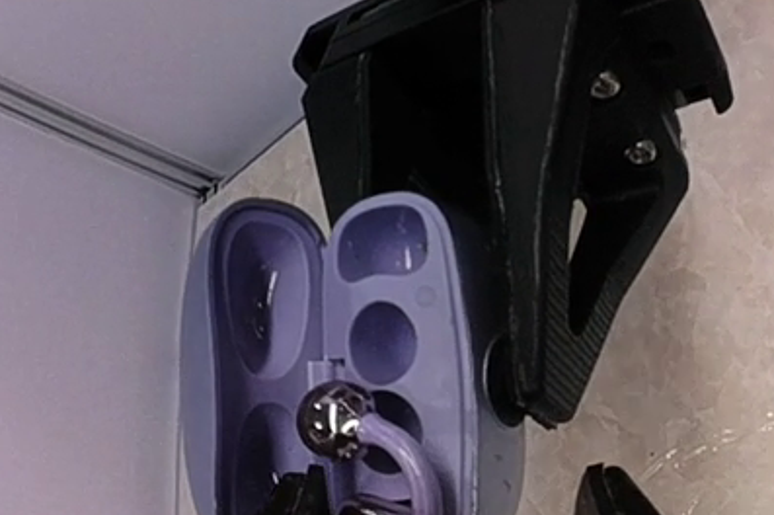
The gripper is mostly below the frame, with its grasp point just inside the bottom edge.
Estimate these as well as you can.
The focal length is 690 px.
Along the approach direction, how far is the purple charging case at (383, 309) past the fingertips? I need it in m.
0.022
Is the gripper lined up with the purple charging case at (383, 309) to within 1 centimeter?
No.
